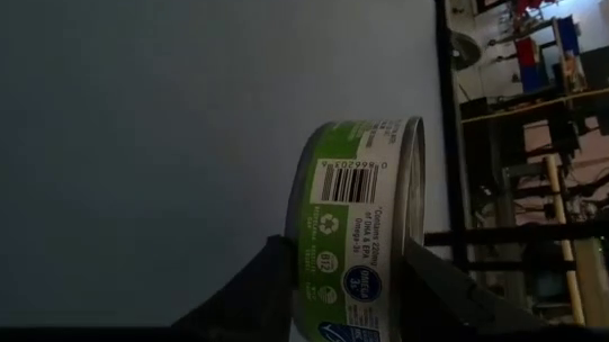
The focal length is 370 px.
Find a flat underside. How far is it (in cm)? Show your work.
Location: (296, 227)
Edge pixels: (284, 223), (409, 241)
Span in the image = sqrt((409 - 284)**2 + (241 - 223)**2) = 126 px
Real span ~ 3.4 cm
Depth = focal length * real span / span in the image = 370 * 3.4 / 126 = 10.0 cm
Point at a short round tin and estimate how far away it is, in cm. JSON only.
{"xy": [359, 209], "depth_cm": 9.8}
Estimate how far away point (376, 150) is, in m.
0.11
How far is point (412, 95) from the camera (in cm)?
43.2
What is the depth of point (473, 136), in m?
2.30
